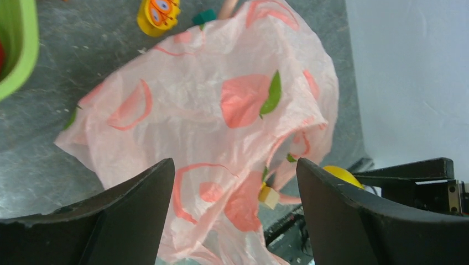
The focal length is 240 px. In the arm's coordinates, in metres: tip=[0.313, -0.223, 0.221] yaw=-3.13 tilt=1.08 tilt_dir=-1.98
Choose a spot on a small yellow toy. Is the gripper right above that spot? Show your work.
Small yellow toy: pixel (159, 14)
Going straight down, the gripper lands at: (140, 154)
Error right in the image ≈ 0.010 m
Error up in the image ≈ 0.178 m
Image right, in the arm's axes = (cos(yaw), sin(yaw)) = (cos(-3.13), sin(-3.13)) = (-1.000, -0.012)
Image up, in the arm's axes = (-sin(yaw), cos(yaw)) = (0.012, -1.000)
Move = error right * image right + error up * image up = 0.010 * (-1.000, -0.012) + 0.178 * (0.012, -1.000) = (-0.008, -0.178) m
Goal = tip + move = (0.313, -0.223) + (-0.008, -0.178) = (0.305, -0.401) m
Length of the move = sqrt((-0.008)^2 + (-0.178)^2) = 0.178 m
Lined up (within 0.02 m)? 0.178 >= 0.02, so no
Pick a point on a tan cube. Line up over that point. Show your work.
Tan cube: pixel (269, 196)
Going straight down, the gripper lands at: (140, 154)
Error right in the image ≈ 0.218 m
Error up in the image ≈ -0.080 m
Image right, in the arm's axes = (cos(yaw), sin(yaw)) = (cos(-3.13), sin(-3.13)) = (-1.000, -0.012)
Image up, in the arm's axes = (-sin(yaw), cos(yaw)) = (0.012, -1.000)
Move = error right * image right + error up * image up = 0.218 * (-1.000, -0.012) + (-0.080) * (0.012, -1.000) = (-0.219, 0.077) m
Goal = tip + move = (0.313, -0.223) + (-0.219, 0.077) = (0.094, -0.146) m
Length of the move = sqrt((-0.219)^2 + 0.077^2) = 0.232 m
Lined up before moving (within 0.02 m)? 0.232 >= 0.02, so no
